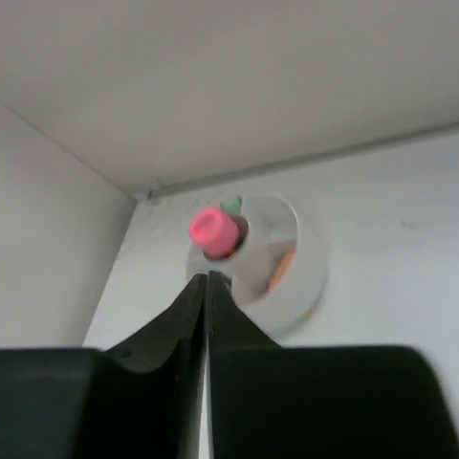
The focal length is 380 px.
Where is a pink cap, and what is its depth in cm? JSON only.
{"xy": [212, 229], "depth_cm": 37.2}
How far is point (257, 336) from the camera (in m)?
0.084
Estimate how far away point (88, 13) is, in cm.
44.8
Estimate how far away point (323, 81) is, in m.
0.458
